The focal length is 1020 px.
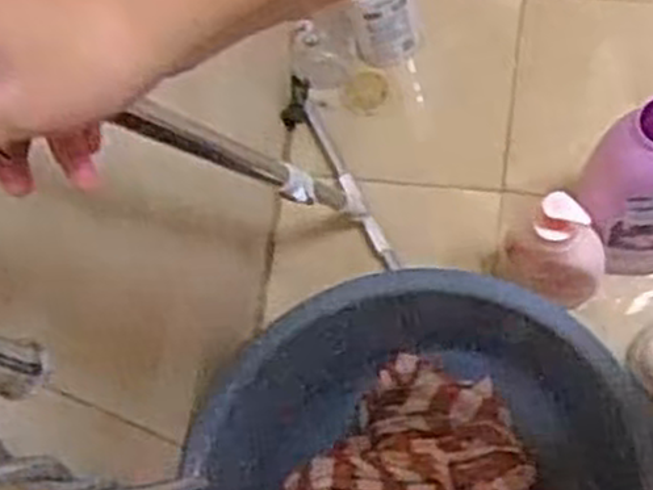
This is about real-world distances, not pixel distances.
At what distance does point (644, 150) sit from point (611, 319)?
49.5 cm

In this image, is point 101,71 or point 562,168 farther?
point 562,168

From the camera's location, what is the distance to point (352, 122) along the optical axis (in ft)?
4.37

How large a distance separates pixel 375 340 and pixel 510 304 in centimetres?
17.9

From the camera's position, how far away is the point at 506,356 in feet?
3.94

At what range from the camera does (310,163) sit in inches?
52.22

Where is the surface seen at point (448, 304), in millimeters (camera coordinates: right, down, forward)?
(138, 67, 1154)

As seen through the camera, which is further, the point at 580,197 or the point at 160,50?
the point at 580,197

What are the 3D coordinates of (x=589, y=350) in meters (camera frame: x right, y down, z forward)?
(0.304, 0.121, 1.157)

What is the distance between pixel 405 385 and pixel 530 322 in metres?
0.17

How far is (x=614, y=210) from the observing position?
107.5 centimetres

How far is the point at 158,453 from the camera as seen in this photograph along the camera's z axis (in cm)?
109.7

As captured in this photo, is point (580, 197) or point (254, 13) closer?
point (254, 13)

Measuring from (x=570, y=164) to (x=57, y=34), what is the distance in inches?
41.80

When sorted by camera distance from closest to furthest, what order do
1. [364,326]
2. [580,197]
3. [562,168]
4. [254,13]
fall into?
1. [254,13]
2. [580,197]
3. [364,326]
4. [562,168]

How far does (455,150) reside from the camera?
1352 millimetres

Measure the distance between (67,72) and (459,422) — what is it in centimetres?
88.7

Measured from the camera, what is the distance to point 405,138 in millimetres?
1346

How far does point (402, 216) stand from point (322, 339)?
23.5 centimetres

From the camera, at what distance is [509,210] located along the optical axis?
1.35 metres

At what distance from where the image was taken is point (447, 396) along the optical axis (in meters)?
1.21

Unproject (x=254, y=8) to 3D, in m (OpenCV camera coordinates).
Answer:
(-0.023, -0.079, 0.359)

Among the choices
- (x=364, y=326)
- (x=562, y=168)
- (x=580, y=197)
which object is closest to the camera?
(x=580, y=197)
